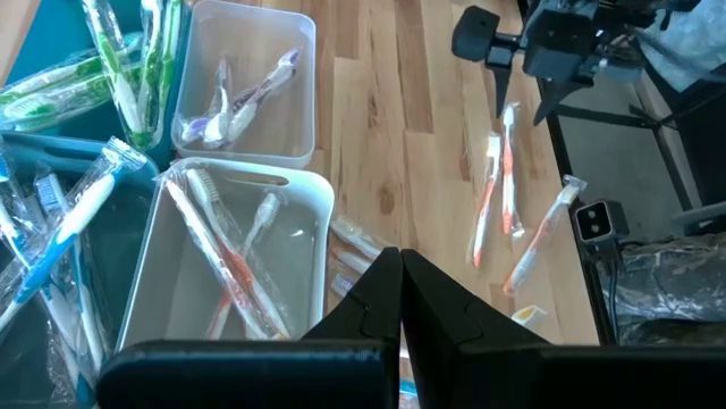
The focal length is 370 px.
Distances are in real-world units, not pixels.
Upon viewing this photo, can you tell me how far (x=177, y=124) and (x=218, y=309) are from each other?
16.4cm

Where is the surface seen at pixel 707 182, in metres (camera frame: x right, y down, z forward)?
(1.574, -0.115, 1.672)

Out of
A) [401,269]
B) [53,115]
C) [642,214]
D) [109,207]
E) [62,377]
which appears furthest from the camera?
[642,214]

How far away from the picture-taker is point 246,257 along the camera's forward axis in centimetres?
31.6

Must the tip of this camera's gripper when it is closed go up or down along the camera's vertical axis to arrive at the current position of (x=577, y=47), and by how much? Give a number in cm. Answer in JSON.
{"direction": "up", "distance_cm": 16.4}

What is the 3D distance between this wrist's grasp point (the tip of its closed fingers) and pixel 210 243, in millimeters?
227

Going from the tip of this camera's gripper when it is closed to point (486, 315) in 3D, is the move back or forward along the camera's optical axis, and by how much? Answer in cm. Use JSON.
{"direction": "back", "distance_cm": 4.3}

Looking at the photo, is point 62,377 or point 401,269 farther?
point 62,377

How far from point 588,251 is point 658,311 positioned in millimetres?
611

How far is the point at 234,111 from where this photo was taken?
348 millimetres

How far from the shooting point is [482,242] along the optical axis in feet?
1.41

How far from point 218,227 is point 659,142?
2222 mm

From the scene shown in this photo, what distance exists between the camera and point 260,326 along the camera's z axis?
1.015ft

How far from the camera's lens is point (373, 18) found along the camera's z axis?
0.53 meters

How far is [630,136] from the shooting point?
1779 mm

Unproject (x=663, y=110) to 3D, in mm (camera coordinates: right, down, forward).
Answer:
(1538, -498, 1874)

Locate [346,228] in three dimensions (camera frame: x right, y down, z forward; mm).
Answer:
(-19, 21, 369)

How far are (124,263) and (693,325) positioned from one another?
110.2 centimetres

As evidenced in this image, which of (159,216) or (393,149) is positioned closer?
(159,216)

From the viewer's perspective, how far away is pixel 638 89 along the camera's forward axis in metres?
1.94

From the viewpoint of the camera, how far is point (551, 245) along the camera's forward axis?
45.0cm

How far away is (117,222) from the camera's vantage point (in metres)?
0.34

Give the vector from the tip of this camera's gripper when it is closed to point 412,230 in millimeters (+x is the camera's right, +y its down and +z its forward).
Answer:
(43, 6, 304)

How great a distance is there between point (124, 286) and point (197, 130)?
15.0 cm

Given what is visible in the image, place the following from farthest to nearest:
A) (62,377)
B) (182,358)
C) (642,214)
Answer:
1. (642,214)
2. (62,377)
3. (182,358)

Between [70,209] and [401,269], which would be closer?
[401,269]

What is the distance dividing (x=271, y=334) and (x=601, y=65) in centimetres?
40.4
